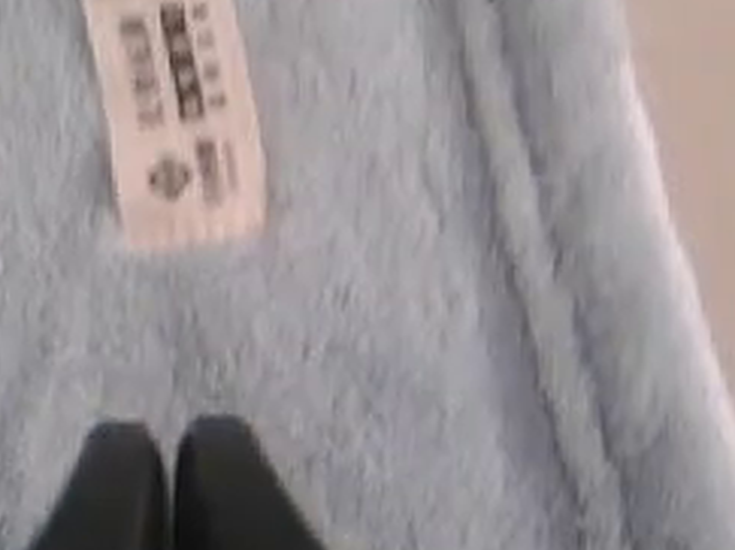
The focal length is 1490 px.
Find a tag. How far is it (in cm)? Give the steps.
Position in the image: (189, 164)
Opposite edges: (96, 52), (236, 24)
Size in the image = √((236 − 96)² + (52 − 24)²) = 143 px
Physical size ≈ 2.0 cm
Depth = focal length × physical size / size in the image = 1490 × 2.0 / 143 = 20.8 cm
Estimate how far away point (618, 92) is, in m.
0.20
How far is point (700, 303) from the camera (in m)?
0.19
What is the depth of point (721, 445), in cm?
18.4
